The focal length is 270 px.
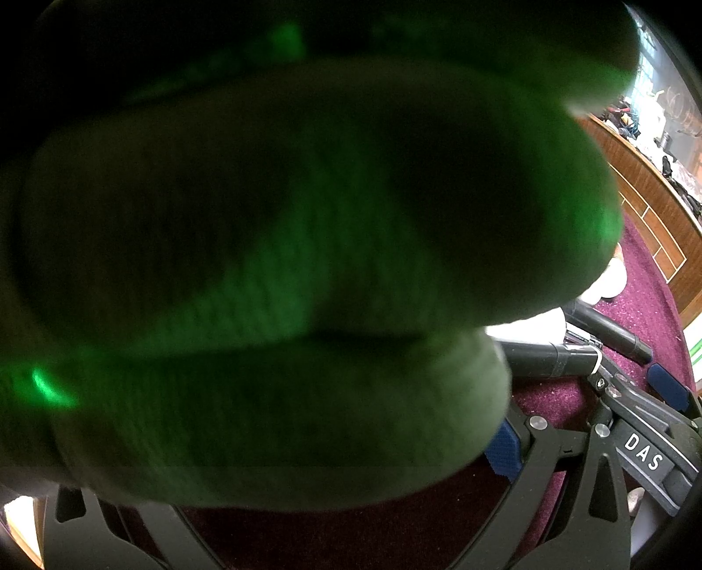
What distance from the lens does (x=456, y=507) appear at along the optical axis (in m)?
0.08
